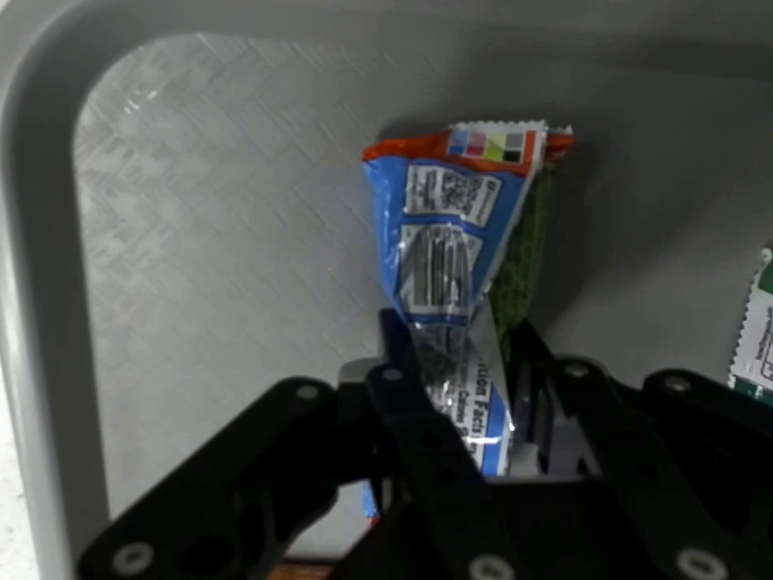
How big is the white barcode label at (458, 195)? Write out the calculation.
Physical size ≈ 2.2 cm
Opposite edges: (405, 187), (495, 202)
Size in pixels = √((495 - 405)² + (202 - 187)²) = 91 px
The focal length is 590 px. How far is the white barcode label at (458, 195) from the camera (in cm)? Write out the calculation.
Distance from the camera = focal length · physical size / size in pixels = 590 · 2.2 / 91 = 14.3 cm
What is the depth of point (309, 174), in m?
0.161
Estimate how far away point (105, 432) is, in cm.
19.6
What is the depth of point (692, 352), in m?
0.187
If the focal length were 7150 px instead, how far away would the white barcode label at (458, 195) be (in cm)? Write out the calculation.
Distance from the camera = focal length · physical size / size in pixels = 7150 · 2.2 / 91 = 172.9 cm
